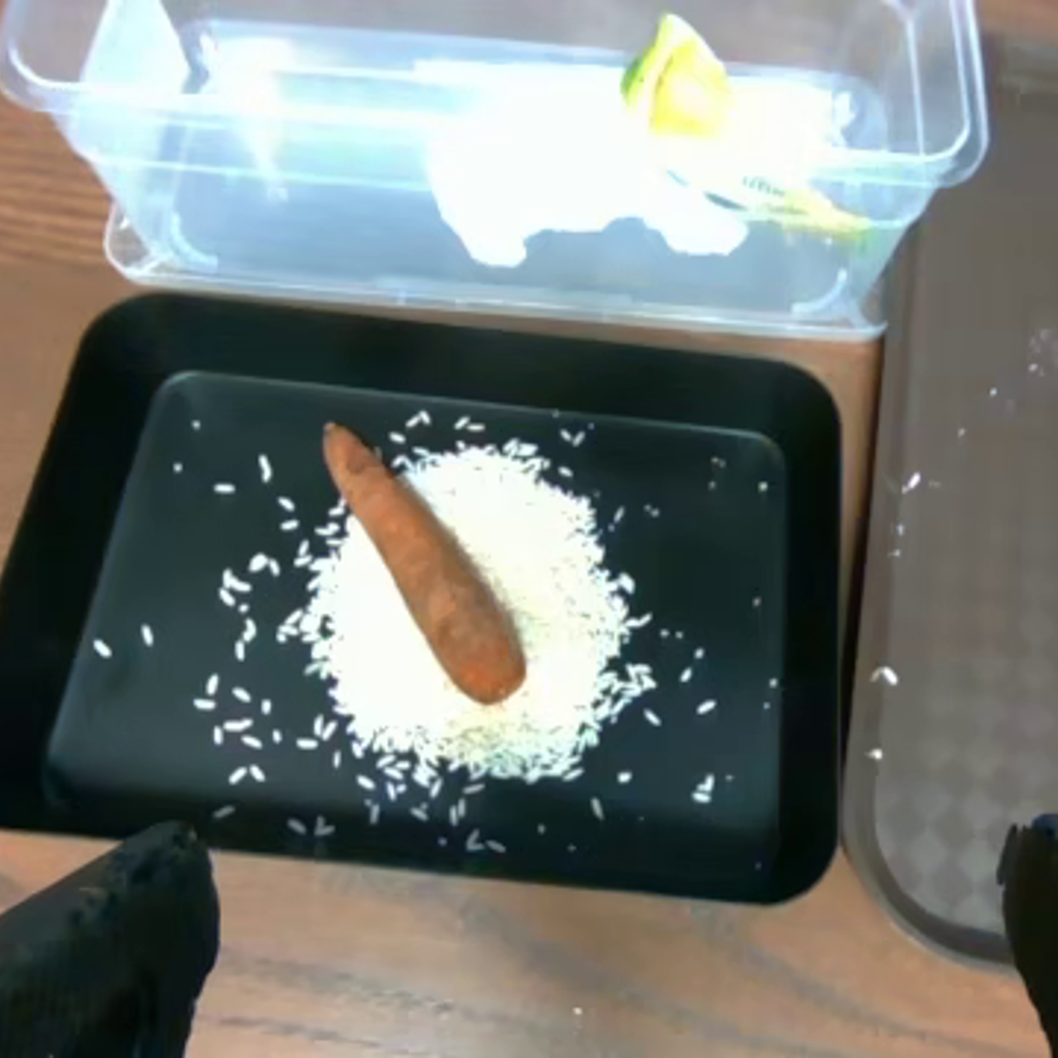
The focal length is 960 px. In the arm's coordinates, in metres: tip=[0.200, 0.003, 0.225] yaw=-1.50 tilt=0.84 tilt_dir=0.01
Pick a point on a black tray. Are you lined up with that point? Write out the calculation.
Black tray: pixel (216, 380)
Spot straight below the gripper: (546, 899)
Gap right in the picture ≈ -0.135 m
Gap up in the picture ≈ 0.189 m
Picture right, in the arm's axes = (cos(yaw), sin(yaw)) = (cos(-1.50), sin(-1.50)) = (0.071, -0.997)
Picture up, in the arm's axes = (-sin(yaw), cos(yaw)) = (0.997, 0.071)
Move = gap right * picture right + gap up * picture up = -0.135 * (0.071, -0.997) + 0.189 * (0.997, 0.071) = (0.179, 0.148) m
Target = tip + move = (0.200, 0.003) + (0.179, 0.148) = (0.379, 0.151) m
Distance to move = sqrt(0.179^2 + 0.148^2) = 0.232 m
Lined up (within 0.02 m)? 0.232 >= 0.02, so no
